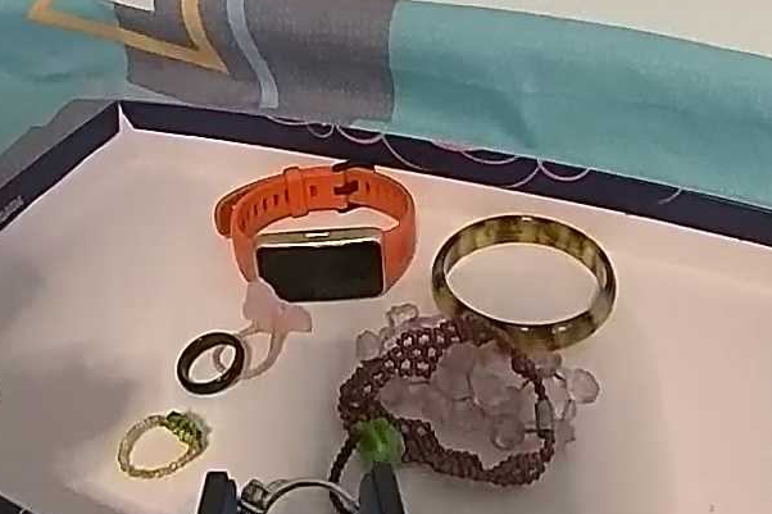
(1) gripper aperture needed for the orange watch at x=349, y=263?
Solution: Roughly 6.4 centimetres
